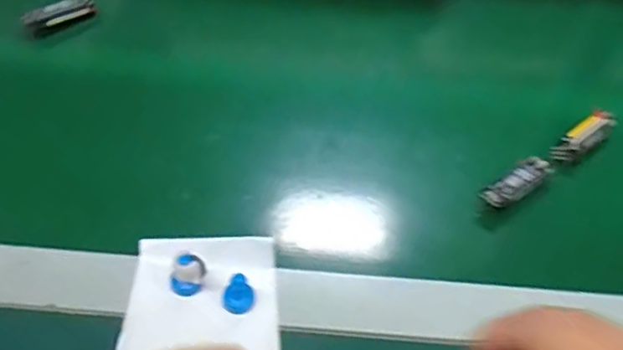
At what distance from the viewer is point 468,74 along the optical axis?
78.5cm

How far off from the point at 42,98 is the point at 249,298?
471mm

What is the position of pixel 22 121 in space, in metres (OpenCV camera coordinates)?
(-0.339, -0.062, 0.694)

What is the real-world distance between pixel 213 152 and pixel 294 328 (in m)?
0.620

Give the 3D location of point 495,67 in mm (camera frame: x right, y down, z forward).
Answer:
(239, -140, 771)

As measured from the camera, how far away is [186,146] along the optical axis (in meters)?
0.921

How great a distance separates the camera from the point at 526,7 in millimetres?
713

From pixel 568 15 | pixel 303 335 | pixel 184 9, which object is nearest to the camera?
pixel 303 335

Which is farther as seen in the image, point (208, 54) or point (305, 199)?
point (305, 199)

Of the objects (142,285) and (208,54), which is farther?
(208,54)

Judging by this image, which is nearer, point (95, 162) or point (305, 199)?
point (95, 162)

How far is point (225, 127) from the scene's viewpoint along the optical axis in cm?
91.8

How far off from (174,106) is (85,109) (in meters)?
0.143

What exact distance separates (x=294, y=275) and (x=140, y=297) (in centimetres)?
9.2

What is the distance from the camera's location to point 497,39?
2.454 ft

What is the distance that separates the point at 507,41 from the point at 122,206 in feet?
1.932

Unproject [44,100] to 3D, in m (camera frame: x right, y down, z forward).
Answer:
(-0.314, -0.087, 0.698)

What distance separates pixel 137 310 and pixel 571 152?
330 mm

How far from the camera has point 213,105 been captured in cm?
90.4

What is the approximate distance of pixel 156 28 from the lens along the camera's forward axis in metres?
0.807

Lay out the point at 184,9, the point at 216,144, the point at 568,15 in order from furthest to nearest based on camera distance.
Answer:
the point at 216,144, the point at 184,9, the point at 568,15

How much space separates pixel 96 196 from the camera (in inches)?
33.13

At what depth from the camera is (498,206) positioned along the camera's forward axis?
1.353 feet
